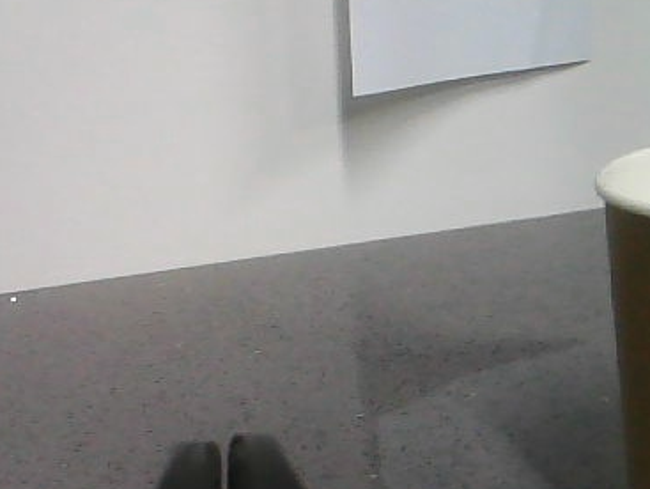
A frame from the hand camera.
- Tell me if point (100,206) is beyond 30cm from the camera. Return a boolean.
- True
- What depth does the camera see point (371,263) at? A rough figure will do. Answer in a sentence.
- The depth is 63cm.
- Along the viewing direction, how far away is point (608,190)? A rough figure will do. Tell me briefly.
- Around 27cm.
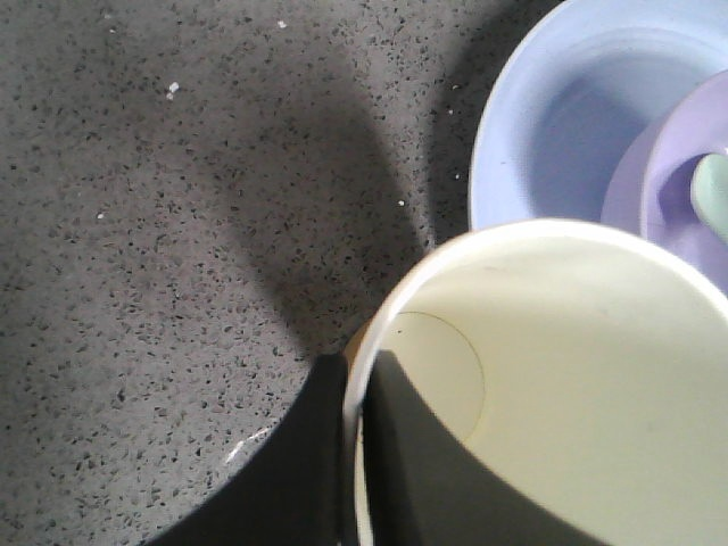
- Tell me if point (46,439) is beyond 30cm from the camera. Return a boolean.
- False
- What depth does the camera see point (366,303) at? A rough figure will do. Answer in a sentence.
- The depth is 24cm.
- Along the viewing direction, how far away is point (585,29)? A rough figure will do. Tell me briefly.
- Around 25cm.
